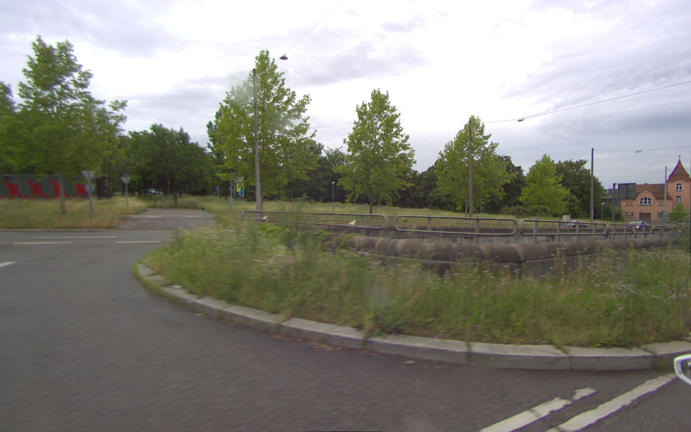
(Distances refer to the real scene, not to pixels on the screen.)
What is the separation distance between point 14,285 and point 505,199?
76.7 metres

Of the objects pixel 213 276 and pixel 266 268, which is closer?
pixel 266 268

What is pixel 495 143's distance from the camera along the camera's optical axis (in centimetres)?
4258

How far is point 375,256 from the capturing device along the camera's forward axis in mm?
6019

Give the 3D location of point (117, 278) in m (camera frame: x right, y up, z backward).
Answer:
(-4.51, -1.13, -6.94)

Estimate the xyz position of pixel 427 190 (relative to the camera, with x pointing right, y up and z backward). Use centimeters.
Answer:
(1574, 538, -7051)

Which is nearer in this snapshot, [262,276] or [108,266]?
[262,276]

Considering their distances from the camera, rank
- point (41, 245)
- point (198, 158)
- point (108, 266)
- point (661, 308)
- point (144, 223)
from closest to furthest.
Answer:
point (661, 308)
point (108, 266)
point (41, 245)
point (144, 223)
point (198, 158)

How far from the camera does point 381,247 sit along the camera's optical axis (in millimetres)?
6153

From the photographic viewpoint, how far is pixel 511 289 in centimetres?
450

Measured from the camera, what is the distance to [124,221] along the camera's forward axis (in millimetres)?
25727

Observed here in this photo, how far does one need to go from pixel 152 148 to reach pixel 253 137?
3535 cm

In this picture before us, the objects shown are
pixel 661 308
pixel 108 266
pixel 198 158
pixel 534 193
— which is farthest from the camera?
pixel 198 158

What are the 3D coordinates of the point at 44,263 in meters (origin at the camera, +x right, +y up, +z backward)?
(-7.16, -1.02, -8.36)

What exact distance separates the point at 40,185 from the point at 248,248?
3951 centimetres

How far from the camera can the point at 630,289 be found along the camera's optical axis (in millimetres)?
4781

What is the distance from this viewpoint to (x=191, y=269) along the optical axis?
6296mm

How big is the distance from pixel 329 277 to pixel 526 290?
8.71ft

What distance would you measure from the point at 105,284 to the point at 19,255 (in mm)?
5154

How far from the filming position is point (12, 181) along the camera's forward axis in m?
33.3

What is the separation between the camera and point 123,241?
13.5m

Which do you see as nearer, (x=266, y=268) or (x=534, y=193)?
(x=266, y=268)

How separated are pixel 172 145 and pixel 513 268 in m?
57.2
